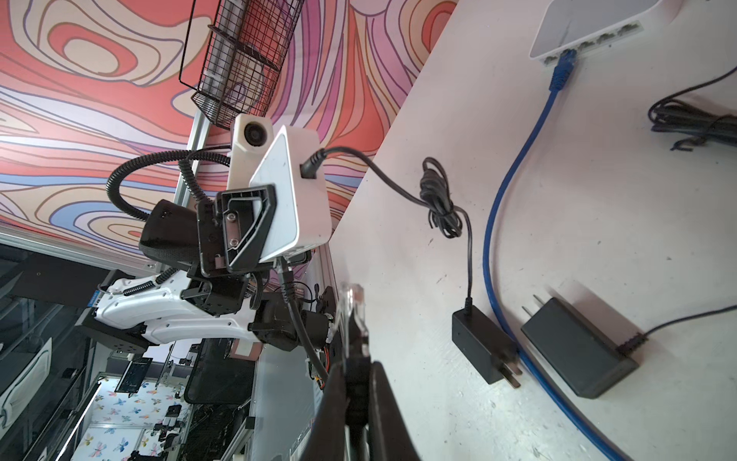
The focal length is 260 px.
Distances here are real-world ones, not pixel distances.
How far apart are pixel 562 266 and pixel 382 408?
0.703 ft

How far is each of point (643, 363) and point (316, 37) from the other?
0.65 metres

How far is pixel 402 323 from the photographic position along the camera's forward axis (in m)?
0.35

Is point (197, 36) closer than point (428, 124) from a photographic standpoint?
No

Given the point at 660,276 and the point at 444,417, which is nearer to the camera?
the point at 660,276

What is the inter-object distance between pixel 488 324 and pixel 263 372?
81.5 centimetres

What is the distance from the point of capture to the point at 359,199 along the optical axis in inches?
24.62

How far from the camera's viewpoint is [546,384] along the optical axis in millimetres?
191

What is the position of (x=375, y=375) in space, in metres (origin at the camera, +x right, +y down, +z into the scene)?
(0.007, 0.044, 0.082)

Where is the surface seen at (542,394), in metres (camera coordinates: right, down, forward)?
(0.143, 0.116, 0.194)

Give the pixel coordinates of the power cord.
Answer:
[379,172]

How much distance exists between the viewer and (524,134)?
0.918ft

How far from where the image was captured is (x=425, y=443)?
266mm

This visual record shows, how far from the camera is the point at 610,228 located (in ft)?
0.62

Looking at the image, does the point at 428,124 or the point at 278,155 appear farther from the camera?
the point at 428,124

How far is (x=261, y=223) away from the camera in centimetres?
18.5

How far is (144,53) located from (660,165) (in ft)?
2.44

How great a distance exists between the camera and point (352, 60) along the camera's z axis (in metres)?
0.57

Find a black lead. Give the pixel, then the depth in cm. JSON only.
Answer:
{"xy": [288, 287], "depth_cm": 19.6}
